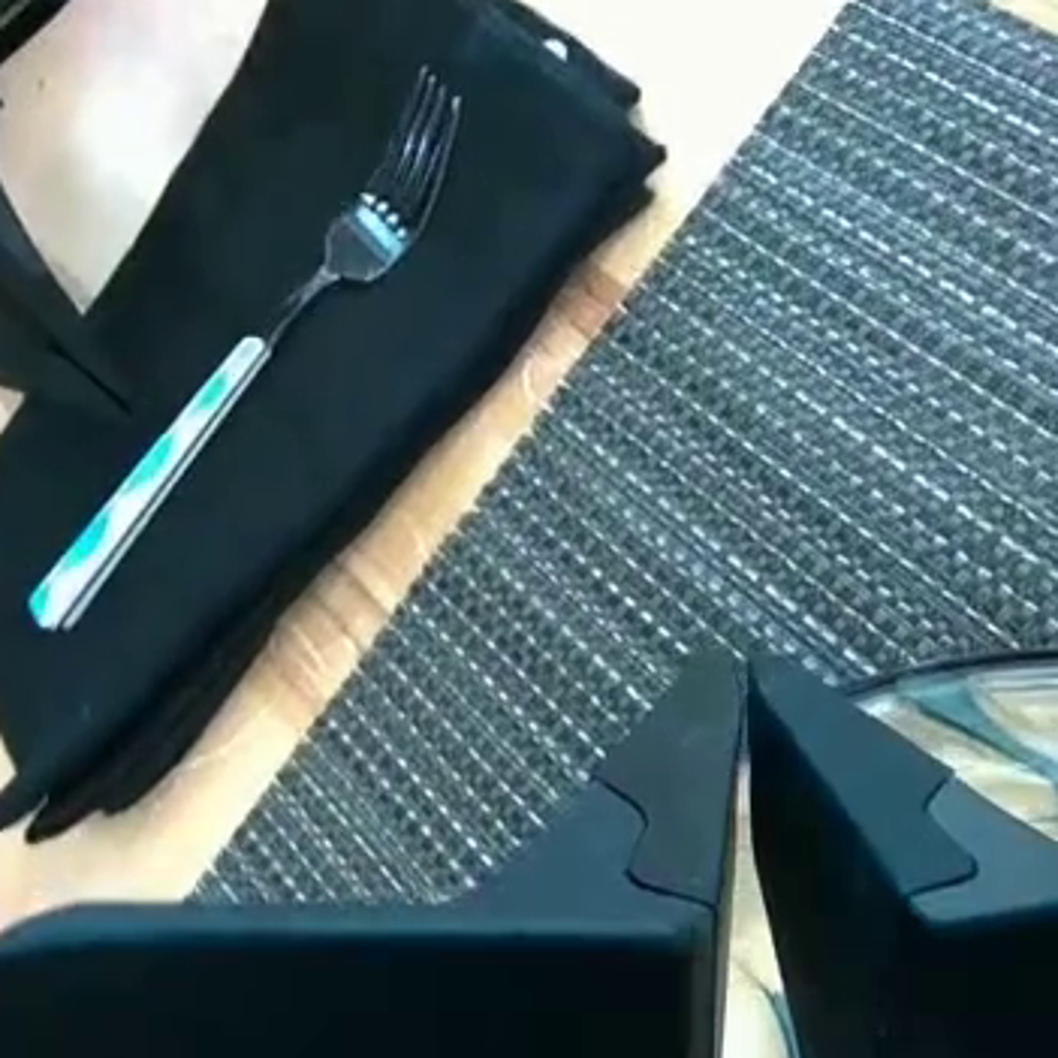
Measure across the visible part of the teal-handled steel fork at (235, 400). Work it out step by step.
Physical size ≈ 17.9 cm
Opposite edges: (65, 629), (459, 100)
Size in the image = √((459 − 65)² + (629 − 100)²) = 660 px
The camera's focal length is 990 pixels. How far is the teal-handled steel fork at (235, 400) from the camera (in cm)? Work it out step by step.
Distance = focal length × physical size ÷ size in the image = 990 × 17.9 ÷ 660 = 26.9 cm
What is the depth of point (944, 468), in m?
0.196
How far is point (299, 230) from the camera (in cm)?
26.2
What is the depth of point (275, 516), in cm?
24.7
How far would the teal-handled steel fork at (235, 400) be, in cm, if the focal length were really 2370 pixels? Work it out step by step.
Distance = focal length × physical size ÷ size in the image = 2370 × 17.9 ÷ 660 = 64.3 cm
